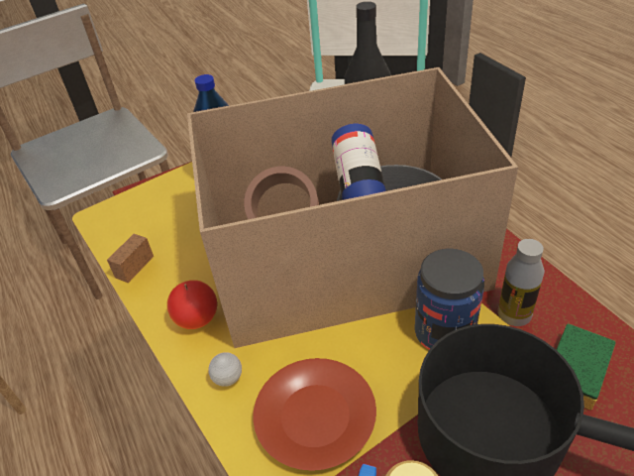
For this image, determine the depth of the sponge at 586,359.
A: 72 cm B: 157 cm C: 33 cm
A
Depth reading at the point at 468,412?
A: 133 cm B: 71 cm C: 20 cm D: 38 cm
B
How much distance separates the camera from the point at 463,355?
A: 45 cm B: 72 cm
B
For my depth test, please say which of the point at 22,314 and the jar at 447,294 is the farther object.
A: the jar at 447,294 B: the point at 22,314
B
What's the range from the camera to the ball at 225,369?
A: 35 cm B: 74 cm C: 8 cm D: 17 cm
B
